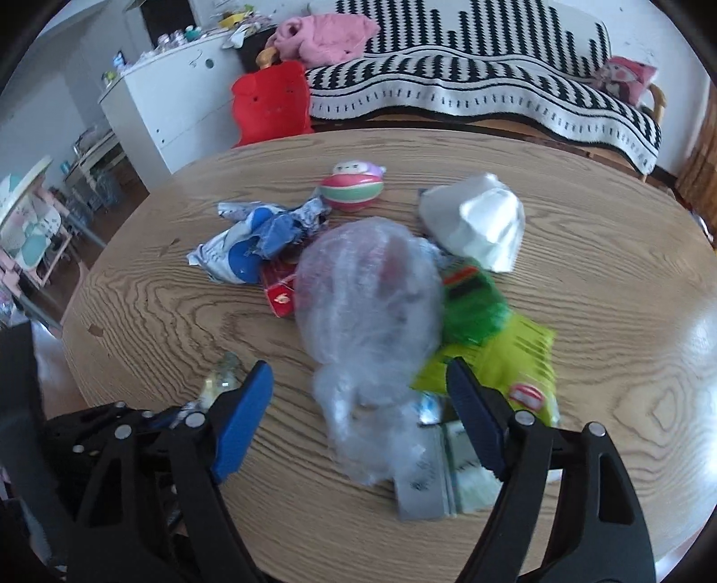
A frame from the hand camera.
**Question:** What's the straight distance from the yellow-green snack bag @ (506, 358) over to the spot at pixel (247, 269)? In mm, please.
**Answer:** 206 mm

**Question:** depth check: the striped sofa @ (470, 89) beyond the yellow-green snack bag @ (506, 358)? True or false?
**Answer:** True

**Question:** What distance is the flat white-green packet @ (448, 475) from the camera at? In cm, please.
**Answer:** 11.9 cm

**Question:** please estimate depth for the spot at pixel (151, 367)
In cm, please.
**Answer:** 20.4 cm

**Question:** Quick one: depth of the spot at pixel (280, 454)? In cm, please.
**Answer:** 15.1 cm

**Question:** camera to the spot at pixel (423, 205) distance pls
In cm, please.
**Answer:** 19.5 cm

